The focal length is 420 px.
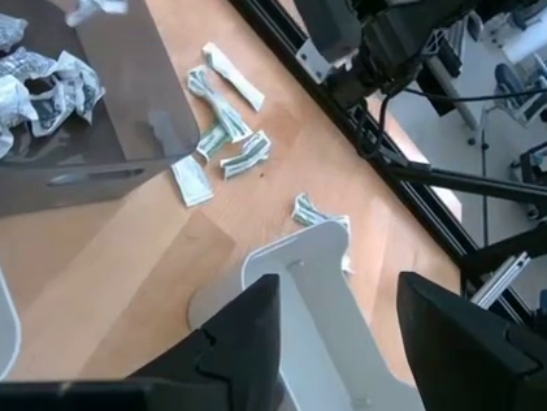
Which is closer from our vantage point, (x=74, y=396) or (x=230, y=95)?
(x=74, y=396)

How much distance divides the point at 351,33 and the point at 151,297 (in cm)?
22.5

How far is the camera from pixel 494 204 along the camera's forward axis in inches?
131.99

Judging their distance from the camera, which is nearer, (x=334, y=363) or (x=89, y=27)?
(x=89, y=27)

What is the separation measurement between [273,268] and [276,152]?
5.66 inches

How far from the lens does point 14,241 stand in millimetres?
264

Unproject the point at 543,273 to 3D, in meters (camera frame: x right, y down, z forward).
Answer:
(2.123, 0.536, 3.156)

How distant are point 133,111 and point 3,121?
85 millimetres

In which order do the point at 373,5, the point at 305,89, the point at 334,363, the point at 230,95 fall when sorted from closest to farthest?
the point at 334,363
the point at 230,95
the point at 373,5
the point at 305,89

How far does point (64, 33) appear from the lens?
34.7cm

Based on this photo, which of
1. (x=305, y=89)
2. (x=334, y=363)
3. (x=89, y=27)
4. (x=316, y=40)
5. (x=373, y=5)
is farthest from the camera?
(x=305, y=89)

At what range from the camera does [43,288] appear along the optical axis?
0.864 feet

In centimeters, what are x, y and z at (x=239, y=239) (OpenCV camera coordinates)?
(-3.0, 3.2, 38.7)

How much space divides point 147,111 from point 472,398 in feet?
0.968

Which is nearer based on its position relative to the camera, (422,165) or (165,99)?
(165,99)

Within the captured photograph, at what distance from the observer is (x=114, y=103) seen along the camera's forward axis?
1.111 feet

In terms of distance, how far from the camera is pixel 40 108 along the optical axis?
0.977 ft

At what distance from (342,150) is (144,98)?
32.0cm

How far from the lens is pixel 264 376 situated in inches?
3.21

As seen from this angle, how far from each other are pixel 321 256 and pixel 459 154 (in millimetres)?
3303

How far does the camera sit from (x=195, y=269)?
1.119 ft

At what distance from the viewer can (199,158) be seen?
0.392 metres

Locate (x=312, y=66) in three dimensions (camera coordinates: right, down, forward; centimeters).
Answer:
(5.4, -18.7, 57.1)
